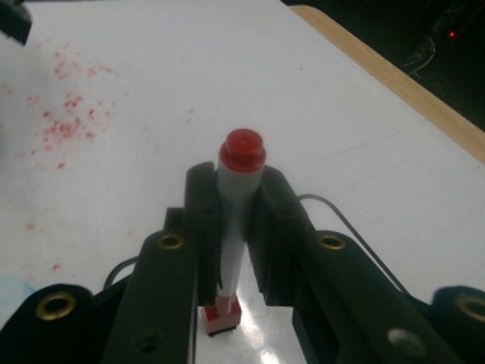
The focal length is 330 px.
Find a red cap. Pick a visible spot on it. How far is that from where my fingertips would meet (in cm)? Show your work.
Where the fingertips would meet: at (229, 207), depth ≈ 11.2 cm
Red cap: at (243, 152), depth ≈ 8.3 cm
Forward = object depth − fingertip depth = 8.3 − 11.2 = -2.9 cm
Right of the fingertips ≈ 0.1 cm
Down from the fingertips ≈ -1.6 cm
Distance = √(forward² + right² + down²) = √((-2.9)² + 0.1² + (-1.6)²) = 3.3 cm
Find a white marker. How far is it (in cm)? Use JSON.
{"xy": [232, 228], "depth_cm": 9.8}
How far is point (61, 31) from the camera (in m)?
0.300
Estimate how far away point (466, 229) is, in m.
0.243
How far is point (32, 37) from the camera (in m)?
0.286
